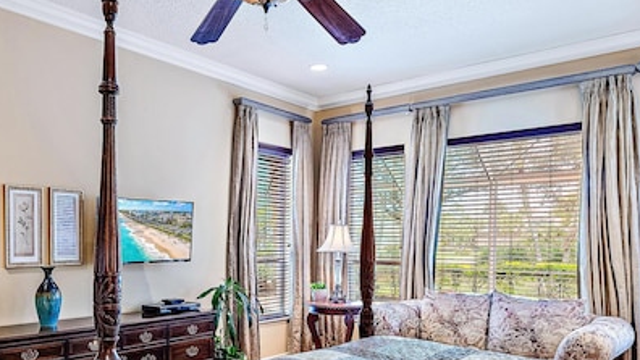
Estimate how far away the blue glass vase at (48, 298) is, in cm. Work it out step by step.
Endpoints: (48, 266), (48, 330)
Actual size ≈ 39.9 cm
Size in pixels = 330 − 266 = 64 px
Focal length ≈ 550 px
Depth = focal length × actual size ÷ size in pixels = 550 × 39.9 ÷ 64 = 342.9 cm
